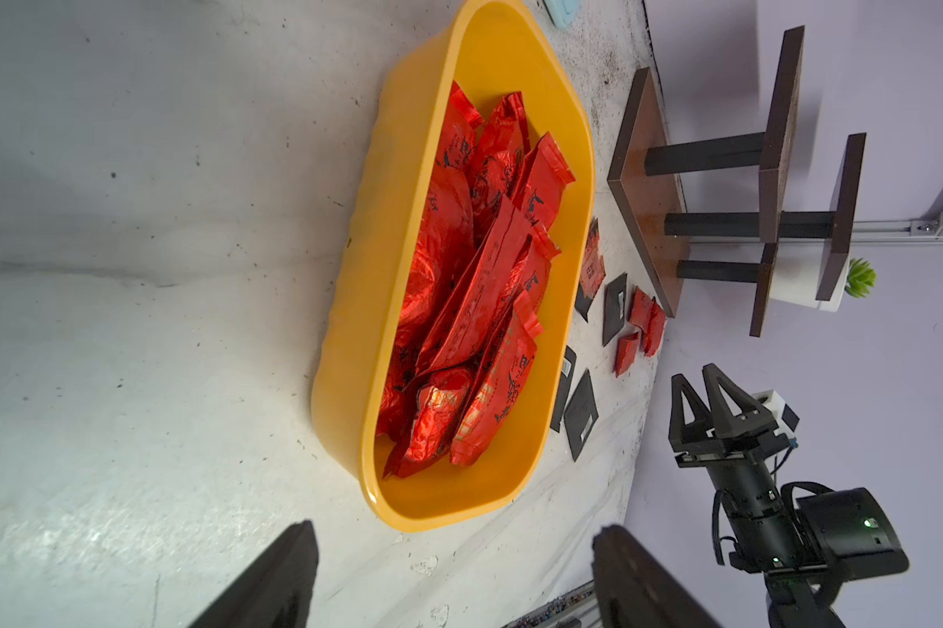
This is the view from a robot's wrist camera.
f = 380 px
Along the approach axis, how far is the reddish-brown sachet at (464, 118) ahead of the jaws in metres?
0.191 m or so.

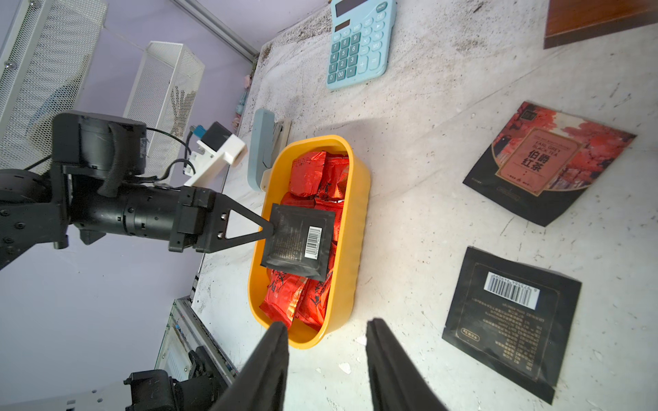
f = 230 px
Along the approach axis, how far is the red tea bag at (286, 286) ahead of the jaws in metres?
0.161 m or so.

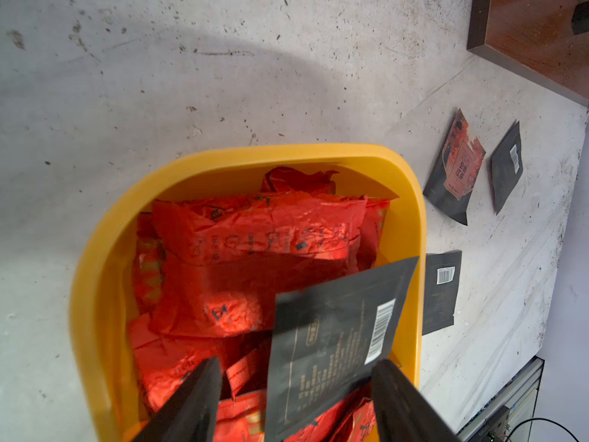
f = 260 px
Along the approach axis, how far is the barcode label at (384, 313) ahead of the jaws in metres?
0.041 m or so.

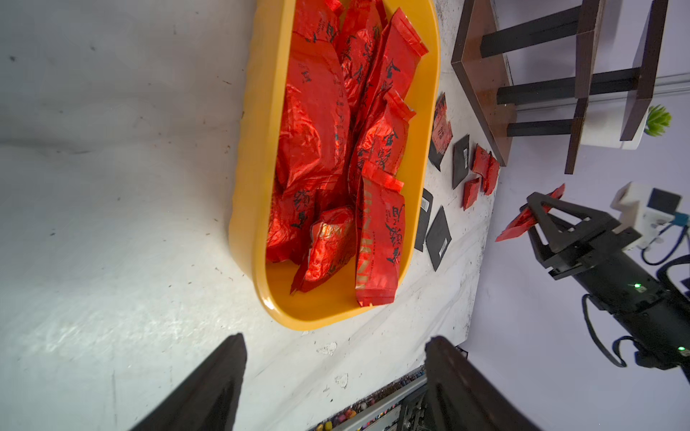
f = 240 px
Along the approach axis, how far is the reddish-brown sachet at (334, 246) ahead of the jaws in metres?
0.090 m or so.

